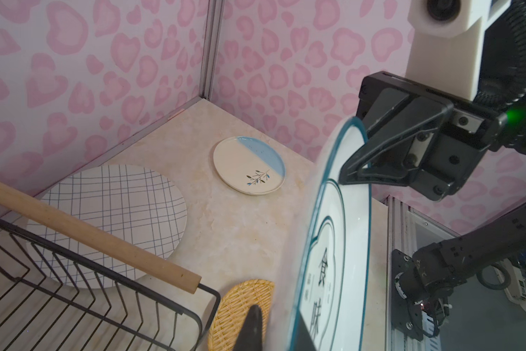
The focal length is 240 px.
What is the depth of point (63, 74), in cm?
40.8
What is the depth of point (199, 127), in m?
0.707
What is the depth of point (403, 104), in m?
0.176
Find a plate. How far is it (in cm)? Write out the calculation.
Pixel: (249, 164)
Edges: (215, 148), (283, 182)
Span in the image = sqrt((283 - 215)^2 + (182 - 148)^2) = 76 px
True span: about 20.8 cm
Distance from the camera = focal length * true span / span in the image = 240 * 20.8 / 76 = 65.7 cm
